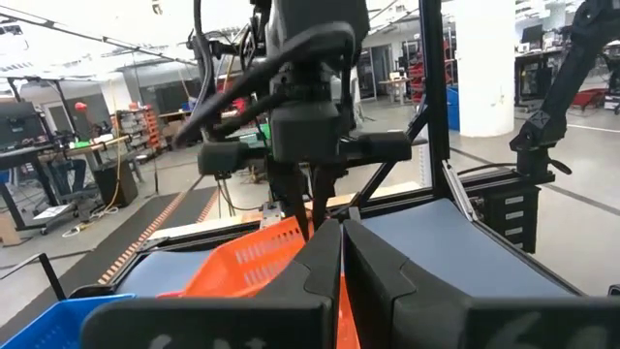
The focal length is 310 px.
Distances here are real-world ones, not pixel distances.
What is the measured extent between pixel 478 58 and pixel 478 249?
354.7 cm

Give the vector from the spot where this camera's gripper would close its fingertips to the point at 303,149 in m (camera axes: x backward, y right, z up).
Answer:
(-0.118, -0.017, 0.039)

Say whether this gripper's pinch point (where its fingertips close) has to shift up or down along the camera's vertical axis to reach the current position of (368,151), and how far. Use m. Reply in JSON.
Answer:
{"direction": "up", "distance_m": 0.042}

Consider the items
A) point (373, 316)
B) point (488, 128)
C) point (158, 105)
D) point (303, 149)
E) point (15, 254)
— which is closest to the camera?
point (373, 316)

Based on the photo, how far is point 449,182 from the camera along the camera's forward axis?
69.4 centimetres

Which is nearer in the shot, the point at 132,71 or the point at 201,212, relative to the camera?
the point at 201,212

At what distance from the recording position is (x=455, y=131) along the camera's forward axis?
393.3 centimetres

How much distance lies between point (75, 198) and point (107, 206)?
1.143 feet

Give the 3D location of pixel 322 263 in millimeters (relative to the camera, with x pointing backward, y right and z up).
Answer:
(-71, 2, -19)

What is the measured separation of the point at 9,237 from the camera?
315.8cm

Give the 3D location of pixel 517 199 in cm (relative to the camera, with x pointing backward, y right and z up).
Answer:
(-73.3, 48.3, -5.1)

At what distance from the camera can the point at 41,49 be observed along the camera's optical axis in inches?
150.69

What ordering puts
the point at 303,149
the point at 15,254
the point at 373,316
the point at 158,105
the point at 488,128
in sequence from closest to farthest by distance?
the point at 373,316
the point at 303,149
the point at 15,254
the point at 488,128
the point at 158,105

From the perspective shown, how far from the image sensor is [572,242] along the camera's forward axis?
1739mm

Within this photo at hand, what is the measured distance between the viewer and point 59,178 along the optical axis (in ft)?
11.592

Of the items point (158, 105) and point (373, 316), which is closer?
point (373, 316)

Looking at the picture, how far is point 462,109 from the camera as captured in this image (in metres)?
3.614

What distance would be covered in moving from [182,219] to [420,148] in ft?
9.166

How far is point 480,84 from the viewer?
11.430 ft

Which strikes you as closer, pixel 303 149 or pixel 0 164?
pixel 303 149

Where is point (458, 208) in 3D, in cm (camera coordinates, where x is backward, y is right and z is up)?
(-68.9, 32.2, -6.9)

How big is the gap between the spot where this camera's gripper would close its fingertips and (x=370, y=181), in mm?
621

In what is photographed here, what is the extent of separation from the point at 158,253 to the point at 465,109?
12.154ft

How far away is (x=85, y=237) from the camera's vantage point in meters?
3.041

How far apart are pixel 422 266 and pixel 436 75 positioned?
1.319 ft

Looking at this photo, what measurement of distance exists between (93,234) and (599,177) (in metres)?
4.494

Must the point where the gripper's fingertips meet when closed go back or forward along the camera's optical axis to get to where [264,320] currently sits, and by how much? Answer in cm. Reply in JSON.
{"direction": "back", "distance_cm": 7.5}
